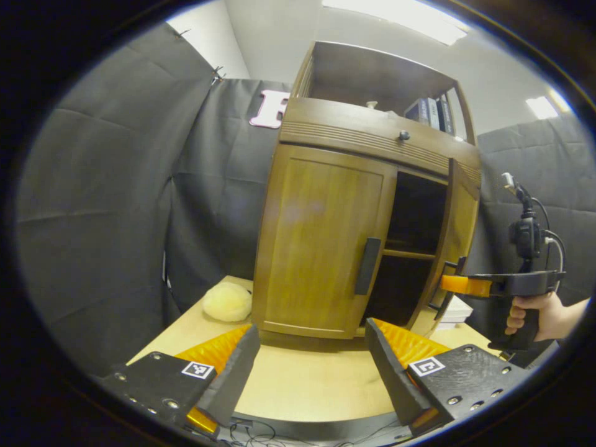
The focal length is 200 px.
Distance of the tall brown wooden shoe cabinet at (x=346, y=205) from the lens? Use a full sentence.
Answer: The depth of the tall brown wooden shoe cabinet at (x=346, y=205) is 422mm.
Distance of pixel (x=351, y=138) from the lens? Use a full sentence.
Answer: The depth of pixel (x=351, y=138) is 409mm.
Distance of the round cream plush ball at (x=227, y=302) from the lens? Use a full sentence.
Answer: The depth of the round cream plush ball at (x=227, y=302) is 568mm.
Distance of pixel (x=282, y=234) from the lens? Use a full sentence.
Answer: The depth of pixel (x=282, y=234) is 432mm.
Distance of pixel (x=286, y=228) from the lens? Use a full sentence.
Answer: The depth of pixel (x=286, y=228) is 430mm.
